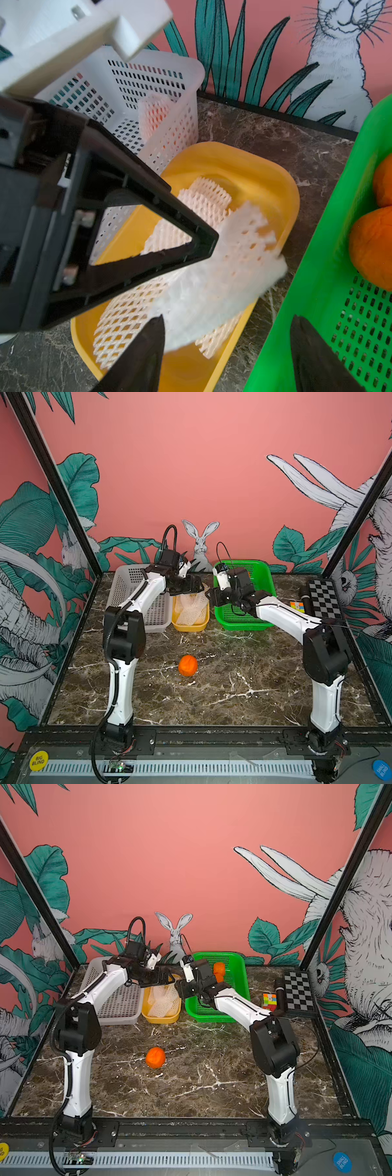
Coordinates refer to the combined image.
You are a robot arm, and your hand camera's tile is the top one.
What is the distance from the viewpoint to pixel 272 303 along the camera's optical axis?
227 millimetres

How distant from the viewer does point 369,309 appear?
0.189 meters

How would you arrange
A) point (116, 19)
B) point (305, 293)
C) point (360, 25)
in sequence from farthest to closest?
1. point (360, 25)
2. point (305, 293)
3. point (116, 19)

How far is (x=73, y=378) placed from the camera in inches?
10.62

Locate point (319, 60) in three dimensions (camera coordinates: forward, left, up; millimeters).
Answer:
(271, -161, 165)

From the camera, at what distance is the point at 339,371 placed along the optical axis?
57mm

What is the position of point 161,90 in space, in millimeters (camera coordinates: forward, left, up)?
(362, 51, 155)

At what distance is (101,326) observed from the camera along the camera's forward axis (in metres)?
0.220

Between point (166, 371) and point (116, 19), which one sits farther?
point (166, 371)

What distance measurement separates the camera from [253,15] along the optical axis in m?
0.286

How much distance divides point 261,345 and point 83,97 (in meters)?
0.442

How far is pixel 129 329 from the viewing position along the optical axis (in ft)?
0.681

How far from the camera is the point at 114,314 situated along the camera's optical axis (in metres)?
0.220

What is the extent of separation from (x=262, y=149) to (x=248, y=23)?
6.23 inches

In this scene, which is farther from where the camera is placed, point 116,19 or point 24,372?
point 24,372

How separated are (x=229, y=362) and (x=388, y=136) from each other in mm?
264

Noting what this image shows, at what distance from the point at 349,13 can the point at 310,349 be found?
0.994ft
